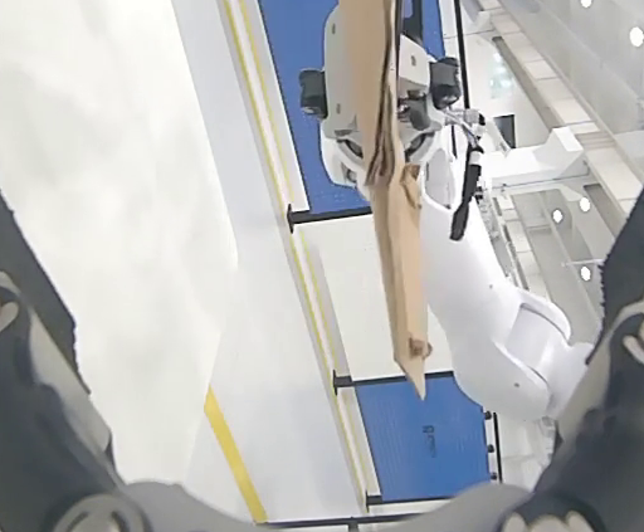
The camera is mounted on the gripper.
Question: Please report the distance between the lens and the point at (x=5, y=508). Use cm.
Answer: 7.2 cm

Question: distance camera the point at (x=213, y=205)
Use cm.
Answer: 64.4 cm

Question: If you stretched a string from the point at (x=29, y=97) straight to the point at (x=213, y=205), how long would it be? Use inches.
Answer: 12.6 in

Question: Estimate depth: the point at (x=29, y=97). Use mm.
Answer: 330 mm

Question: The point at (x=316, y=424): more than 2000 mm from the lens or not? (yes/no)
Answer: yes

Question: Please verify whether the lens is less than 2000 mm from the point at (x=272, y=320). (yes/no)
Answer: no

